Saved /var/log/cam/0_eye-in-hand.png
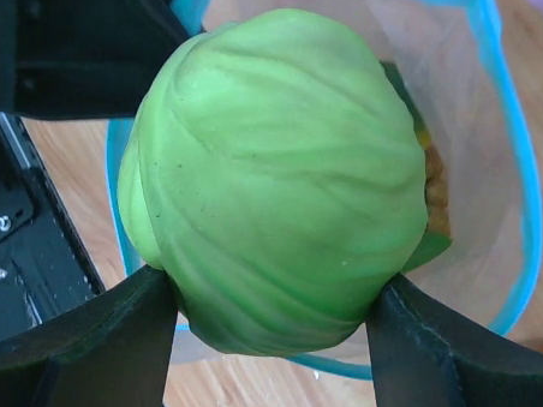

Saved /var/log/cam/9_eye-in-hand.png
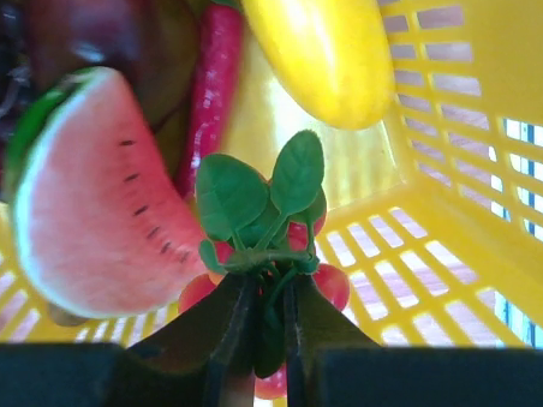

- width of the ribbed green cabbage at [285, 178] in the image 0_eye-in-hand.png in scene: 7.8 centimeters
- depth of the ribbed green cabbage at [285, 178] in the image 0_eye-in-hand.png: 10.4 centimeters
